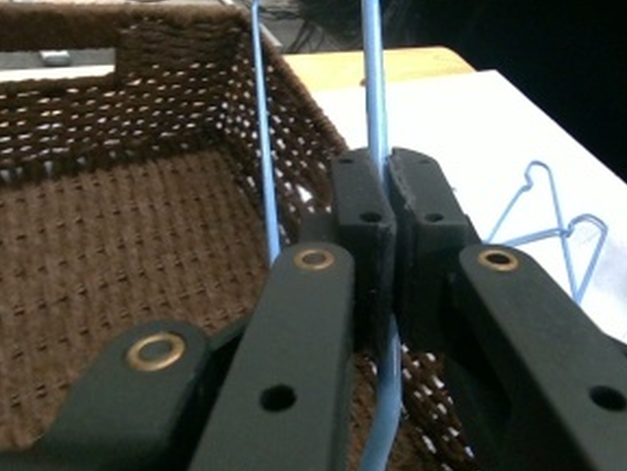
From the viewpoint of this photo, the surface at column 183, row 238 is 34.3cm away.
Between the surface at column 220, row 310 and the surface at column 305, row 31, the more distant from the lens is the surface at column 305, row 31.
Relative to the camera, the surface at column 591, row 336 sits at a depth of 6.0cm.
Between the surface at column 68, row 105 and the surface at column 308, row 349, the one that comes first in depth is the surface at column 308, row 349.
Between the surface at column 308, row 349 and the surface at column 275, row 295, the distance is 1.3cm.
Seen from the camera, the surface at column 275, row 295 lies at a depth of 7.1cm.
